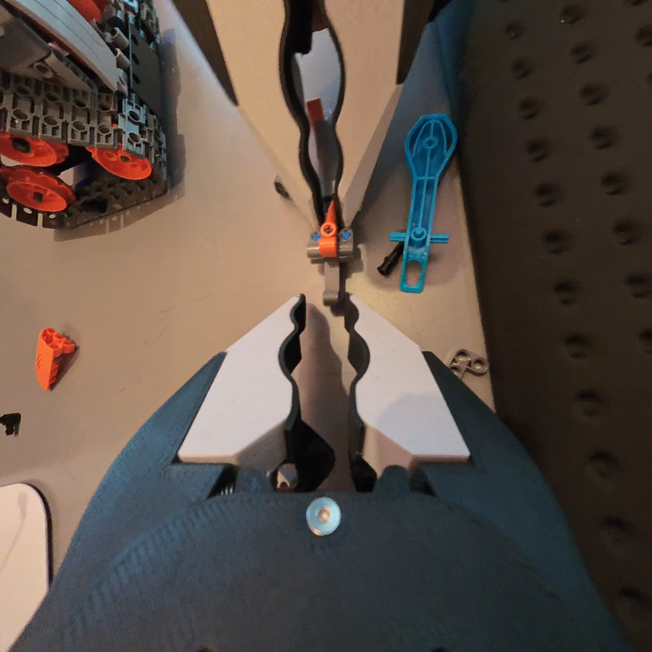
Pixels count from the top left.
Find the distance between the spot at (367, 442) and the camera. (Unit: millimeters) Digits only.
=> 70
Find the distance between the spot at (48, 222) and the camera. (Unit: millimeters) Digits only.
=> 216
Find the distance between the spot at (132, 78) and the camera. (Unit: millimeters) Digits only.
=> 175
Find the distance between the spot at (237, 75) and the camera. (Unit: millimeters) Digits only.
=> 100
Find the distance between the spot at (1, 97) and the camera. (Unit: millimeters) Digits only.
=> 145
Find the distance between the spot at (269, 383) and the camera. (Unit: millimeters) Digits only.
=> 82
